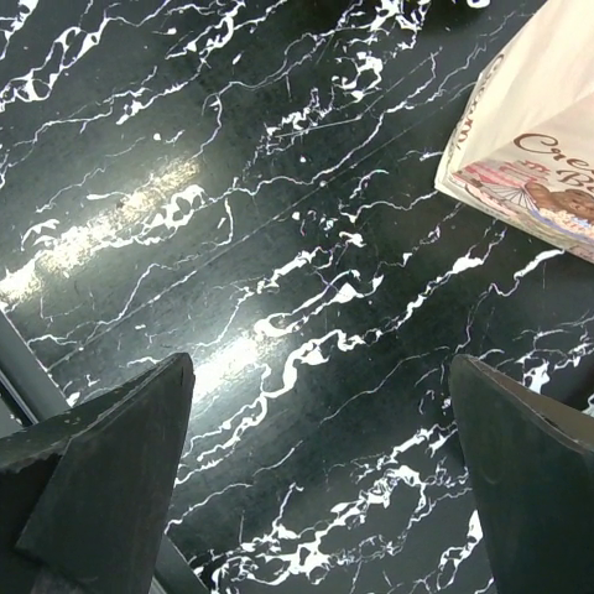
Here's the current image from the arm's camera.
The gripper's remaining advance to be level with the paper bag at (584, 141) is 12 centimeters.
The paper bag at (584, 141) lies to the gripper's right.
